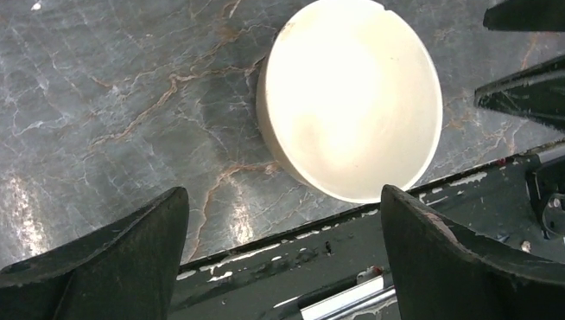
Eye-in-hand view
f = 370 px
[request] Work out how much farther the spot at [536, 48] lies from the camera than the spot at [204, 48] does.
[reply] 13.4 centimeters
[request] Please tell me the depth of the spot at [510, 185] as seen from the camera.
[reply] 34.1 centimeters
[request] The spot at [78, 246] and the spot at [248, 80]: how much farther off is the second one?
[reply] 15.7 centimeters
